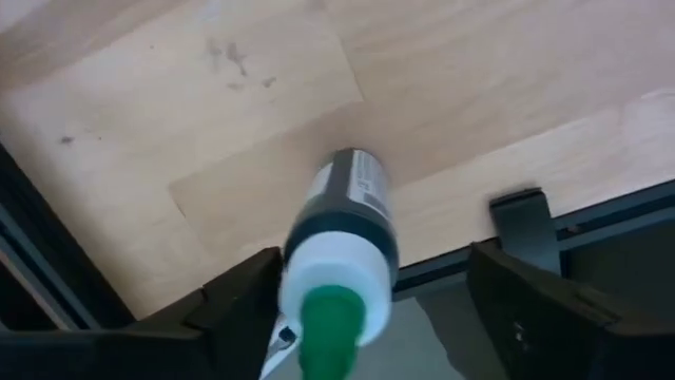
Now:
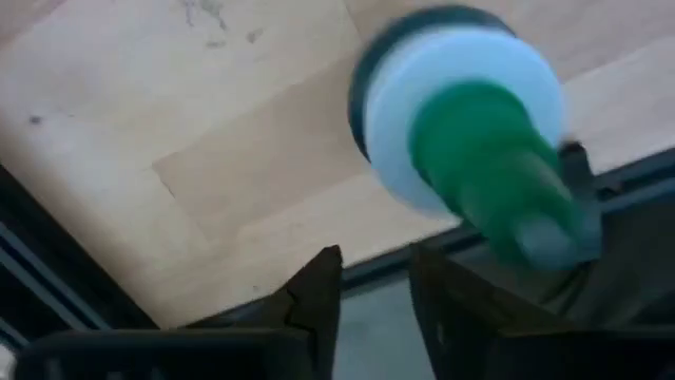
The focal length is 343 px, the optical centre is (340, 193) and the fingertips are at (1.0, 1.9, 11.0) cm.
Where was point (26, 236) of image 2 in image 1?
[41, 245]
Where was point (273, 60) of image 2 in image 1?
[282, 104]
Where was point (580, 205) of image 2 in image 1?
[537, 243]
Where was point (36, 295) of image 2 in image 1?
[35, 300]
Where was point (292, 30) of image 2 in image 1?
[302, 80]
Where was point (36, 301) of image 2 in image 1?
[33, 304]
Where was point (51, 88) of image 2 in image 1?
[85, 113]
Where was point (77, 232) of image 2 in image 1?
[87, 245]
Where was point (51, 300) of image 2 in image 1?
[51, 304]
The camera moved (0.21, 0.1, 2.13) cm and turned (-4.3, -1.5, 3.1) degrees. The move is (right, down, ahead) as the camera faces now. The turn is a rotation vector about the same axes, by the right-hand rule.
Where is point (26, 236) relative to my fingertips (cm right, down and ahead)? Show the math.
Match in image 1: (41, 245)
Lens distortion: small
Corrected for the turn = (41, 245) rotated by (4.3, 1.5, -3.1) degrees = (62, 233)
Parallax in x = 62 − 26 = 36 px
Pixels from centre = 62 − 340 = -278 px
Depth = (focal length × move right − pixels from centre × move ahead) / parallax = (343 × 0.21 − (-278) × 2.13) / 36 = (72.03 − (-592.14)) / 36 = 664.17 / 36 = 18.4 cm
Right of the camera ≈ -17.1 cm
Down from the camera ≈ 2.4 cm
Offset = (right, down, depth) − fingertips = (-17.1, 2.4, 18.4) − (1.0, 1.9, 11.0) = (-18.1, 0.5, 7.4) cm
Between the fingers? no
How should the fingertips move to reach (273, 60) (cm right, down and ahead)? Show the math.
Match in image 1: (282, 104)
Lens distortion: small
Corrected for the turn = (282, 104) rotated by (4.3, 1.5, -3.1) degrees = (284, 80)
Parallax in y = 80 − 60 = 20 px
Pixels from centre = 80 − 193 = -113 px
Depth = (focal length × move down − pixels from centre × move ahead) / parallax = (343 × 0.1 − (-113) × 2.13) / 20 = (34.3 − (-240.69)) / 20 = 274.99 / 20 = 13.7 cm
Right of the camera = (x − centre x) × depth / focal length = (273 − 340) × 13.7 / 343 = -2.7 cm
Down from the camera = (y − centre y) × depth / focal length = (60 − 193) × 13.7 / 343 = -5.3 cm
Offset = (right, down, depth) − fingertips = (-2.7, -5.3, 13.7) − (1.0, 1.9, 11.0) = (-3.7, -7.2, 2.7) cm
Between the fingers? no
